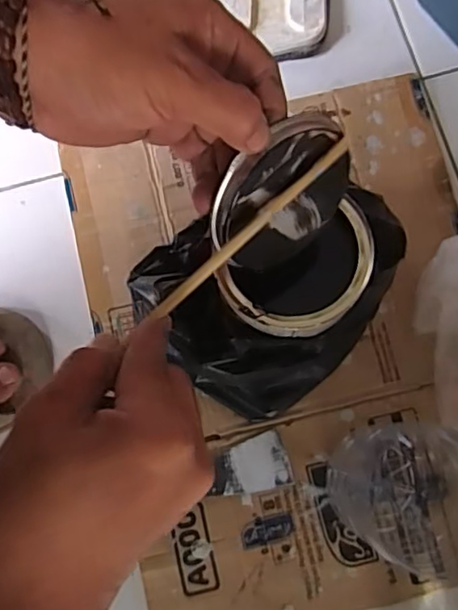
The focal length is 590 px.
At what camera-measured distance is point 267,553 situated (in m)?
0.450

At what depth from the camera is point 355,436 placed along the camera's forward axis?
47.1 centimetres

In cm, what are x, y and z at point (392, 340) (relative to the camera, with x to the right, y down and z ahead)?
(13.5, 2.9, 48.7)

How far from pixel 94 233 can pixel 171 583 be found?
0.289m

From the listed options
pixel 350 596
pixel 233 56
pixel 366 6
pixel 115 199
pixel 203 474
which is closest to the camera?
pixel 203 474

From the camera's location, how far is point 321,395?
48.0cm

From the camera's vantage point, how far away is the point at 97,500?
0.198 meters

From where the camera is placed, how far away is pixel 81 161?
1.713 feet

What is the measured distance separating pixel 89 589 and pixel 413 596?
0.337 meters

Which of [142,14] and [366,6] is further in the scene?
[366,6]

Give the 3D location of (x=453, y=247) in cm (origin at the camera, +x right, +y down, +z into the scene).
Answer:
(17.4, -4.4, 45.8)

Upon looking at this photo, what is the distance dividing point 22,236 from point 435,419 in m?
0.379

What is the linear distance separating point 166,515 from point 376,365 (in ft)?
1.004

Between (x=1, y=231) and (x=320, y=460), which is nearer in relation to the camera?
(x=320, y=460)

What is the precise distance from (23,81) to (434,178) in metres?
0.383

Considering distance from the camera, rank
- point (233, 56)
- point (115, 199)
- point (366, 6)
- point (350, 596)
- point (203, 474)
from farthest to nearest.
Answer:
point (366, 6)
point (115, 199)
point (350, 596)
point (233, 56)
point (203, 474)

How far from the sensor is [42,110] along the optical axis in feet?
0.806

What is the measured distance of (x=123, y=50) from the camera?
226 mm

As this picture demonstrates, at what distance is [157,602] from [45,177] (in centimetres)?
36.2

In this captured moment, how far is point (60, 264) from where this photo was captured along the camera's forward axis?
0.516m

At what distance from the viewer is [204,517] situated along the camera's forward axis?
460 millimetres

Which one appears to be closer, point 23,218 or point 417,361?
point 417,361

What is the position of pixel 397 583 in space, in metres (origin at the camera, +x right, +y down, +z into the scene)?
(0.130, 0.215, 0.449)
